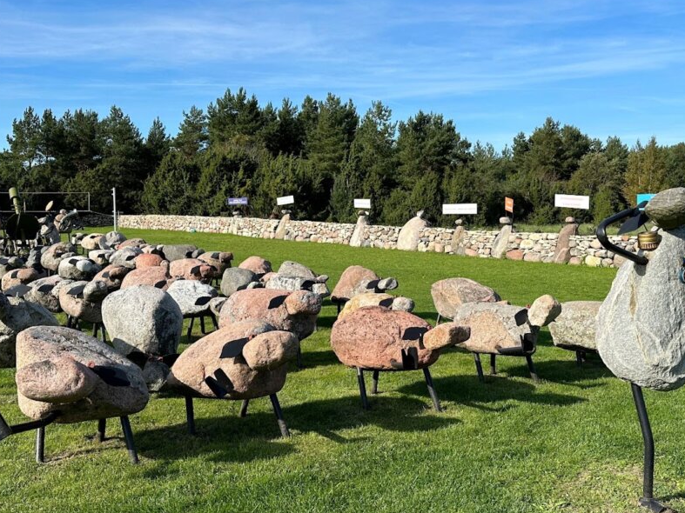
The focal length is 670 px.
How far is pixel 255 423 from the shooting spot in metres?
5.45

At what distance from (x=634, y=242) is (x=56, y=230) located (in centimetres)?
1692

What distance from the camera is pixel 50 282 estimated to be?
26.3 ft

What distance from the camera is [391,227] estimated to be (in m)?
25.1

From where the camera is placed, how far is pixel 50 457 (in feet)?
15.5

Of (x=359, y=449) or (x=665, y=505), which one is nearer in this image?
(x=665, y=505)

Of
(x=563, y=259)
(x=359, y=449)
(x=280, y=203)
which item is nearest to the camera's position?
(x=359, y=449)

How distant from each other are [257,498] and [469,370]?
144 inches

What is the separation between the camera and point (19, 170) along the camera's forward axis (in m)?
40.9

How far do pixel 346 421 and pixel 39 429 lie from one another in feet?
7.57

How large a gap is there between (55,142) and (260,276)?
125 feet

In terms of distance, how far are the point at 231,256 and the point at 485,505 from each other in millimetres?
7275

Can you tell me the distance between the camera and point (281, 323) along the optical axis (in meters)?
6.25

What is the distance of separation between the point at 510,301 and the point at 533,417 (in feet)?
21.5

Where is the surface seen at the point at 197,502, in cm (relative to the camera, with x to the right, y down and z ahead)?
(-88, 148, 402)

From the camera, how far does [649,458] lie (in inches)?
151

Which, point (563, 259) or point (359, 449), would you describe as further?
point (563, 259)

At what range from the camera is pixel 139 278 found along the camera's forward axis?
27.1 ft

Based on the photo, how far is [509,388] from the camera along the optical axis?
644 cm

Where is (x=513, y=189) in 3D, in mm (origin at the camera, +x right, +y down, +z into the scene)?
(9717, -3769, 37661)

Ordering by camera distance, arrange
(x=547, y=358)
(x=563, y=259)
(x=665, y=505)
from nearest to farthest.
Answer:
1. (x=665, y=505)
2. (x=547, y=358)
3. (x=563, y=259)

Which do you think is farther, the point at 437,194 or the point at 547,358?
the point at 437,194

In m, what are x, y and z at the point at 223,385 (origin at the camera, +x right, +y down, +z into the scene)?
(-0.81, 0.88, 4.52)
